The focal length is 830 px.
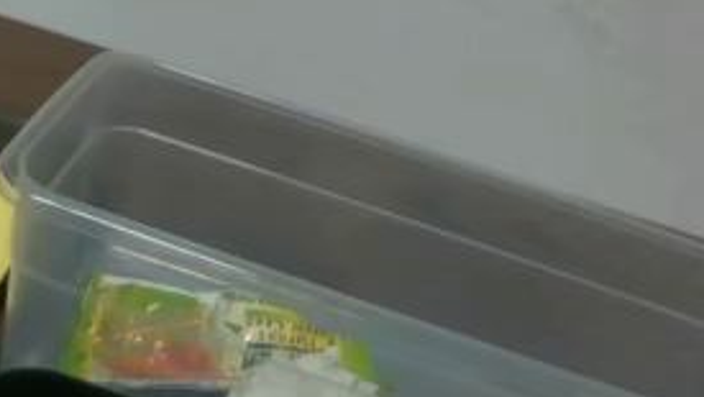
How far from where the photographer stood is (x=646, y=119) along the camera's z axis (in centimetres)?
62.8

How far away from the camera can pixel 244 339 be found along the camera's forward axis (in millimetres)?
283

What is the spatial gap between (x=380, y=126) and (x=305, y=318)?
0.38 meters

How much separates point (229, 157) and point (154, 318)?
3.96 inches

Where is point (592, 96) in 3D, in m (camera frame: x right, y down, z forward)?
(0.165, -0.072, 0.620)

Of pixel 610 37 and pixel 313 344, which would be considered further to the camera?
pixel 610 37

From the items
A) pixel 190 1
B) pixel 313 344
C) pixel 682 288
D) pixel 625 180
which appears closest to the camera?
pixel 313 344

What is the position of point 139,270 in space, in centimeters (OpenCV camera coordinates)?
(-6.7, 2.3, 25.7)

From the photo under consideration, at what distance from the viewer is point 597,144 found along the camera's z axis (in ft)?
2.09

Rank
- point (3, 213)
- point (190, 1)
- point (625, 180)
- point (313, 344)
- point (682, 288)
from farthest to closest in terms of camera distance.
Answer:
1. point (625, 180)
2. point (190, 1)
3. point (682, 288)
4. point (3, 213)
5. point (313, 344)

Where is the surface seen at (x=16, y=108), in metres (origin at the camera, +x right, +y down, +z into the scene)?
(-0.205, -0.055, 0.483)

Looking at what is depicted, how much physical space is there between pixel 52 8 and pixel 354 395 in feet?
1.40

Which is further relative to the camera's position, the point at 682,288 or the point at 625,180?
the point at 625,180

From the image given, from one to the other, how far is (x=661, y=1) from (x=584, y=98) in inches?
3.12

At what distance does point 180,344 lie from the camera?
0.29m

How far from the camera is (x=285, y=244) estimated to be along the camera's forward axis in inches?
14.93

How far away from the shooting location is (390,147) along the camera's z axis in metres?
0.36

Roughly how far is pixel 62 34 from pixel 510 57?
0.33m

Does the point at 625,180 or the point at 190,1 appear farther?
the point at 625,180

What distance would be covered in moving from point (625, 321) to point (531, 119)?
0.847ft

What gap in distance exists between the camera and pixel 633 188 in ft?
2.15

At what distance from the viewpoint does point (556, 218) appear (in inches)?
14.92

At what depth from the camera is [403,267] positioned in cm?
38.7
